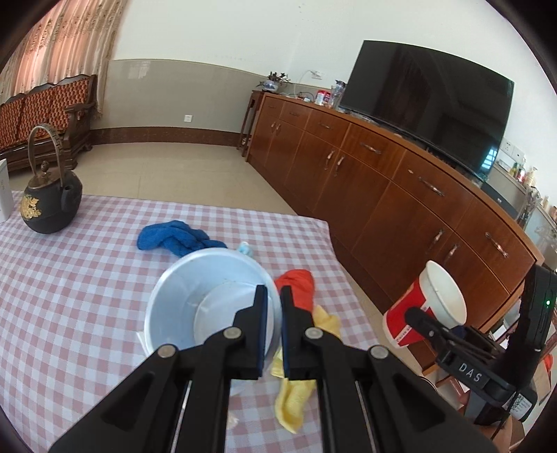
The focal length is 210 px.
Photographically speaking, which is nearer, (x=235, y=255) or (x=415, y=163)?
(x=235, y=255)

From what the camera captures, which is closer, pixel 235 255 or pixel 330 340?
pixel 330 340

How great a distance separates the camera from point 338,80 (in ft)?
4.794

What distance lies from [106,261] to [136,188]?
1.257 meters

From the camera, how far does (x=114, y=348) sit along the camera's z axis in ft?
0.530

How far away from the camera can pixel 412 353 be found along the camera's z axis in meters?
0.760

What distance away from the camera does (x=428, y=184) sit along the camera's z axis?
69.1 centimetres

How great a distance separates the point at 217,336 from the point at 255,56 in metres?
2.740

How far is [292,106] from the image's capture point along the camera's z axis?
4.617ft

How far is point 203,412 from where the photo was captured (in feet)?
0.128

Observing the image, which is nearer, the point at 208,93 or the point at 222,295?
the point at 222,295

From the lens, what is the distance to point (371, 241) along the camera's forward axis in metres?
0.980

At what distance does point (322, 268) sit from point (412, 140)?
1139 millimetres

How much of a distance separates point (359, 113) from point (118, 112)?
2.335 m

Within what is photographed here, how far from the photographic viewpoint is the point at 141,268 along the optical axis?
0.854 ft

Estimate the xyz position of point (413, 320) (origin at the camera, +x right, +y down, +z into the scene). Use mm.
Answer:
(122, 72, 144)

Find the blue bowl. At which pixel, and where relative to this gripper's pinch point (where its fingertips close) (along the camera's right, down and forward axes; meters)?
[209, 300], offset (-0.043, 0.008, 0.007)

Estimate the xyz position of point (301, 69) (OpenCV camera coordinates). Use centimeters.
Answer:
(33.0, -187.3, 181.8)
